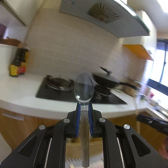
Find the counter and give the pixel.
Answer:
(14, 90)

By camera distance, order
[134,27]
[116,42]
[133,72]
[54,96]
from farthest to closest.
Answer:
1. [133,72]
2. [116,42]
3. [134,27]
4. [54,96]

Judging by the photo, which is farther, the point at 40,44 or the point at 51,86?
the point at 40,44

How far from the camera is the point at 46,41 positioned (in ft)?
2.290

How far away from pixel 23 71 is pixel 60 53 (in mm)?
437

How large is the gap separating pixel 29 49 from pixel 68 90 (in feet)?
2.092

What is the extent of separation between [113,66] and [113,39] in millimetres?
391

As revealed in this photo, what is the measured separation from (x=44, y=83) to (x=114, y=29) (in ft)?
3.266

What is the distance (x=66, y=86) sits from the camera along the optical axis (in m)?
0.604

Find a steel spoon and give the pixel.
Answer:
(84,88)

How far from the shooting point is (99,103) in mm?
524

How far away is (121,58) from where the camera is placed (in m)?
1.071

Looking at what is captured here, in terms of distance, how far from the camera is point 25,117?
29.2 cm

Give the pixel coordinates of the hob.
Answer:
(59, 93)

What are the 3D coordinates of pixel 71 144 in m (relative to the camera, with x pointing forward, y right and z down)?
(0.162, -0.032, 0.157)

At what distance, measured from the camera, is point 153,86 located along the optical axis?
1.121 meters

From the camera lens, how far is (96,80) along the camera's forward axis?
28.01 inches

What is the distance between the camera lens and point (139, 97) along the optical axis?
1094 millimetres

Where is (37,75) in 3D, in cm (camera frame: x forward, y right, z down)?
(71.7, -47.7, -8.9)

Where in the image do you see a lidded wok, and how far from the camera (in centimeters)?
[105,80], 64.1 centimeters

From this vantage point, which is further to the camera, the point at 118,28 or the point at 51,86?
the point at 118,28
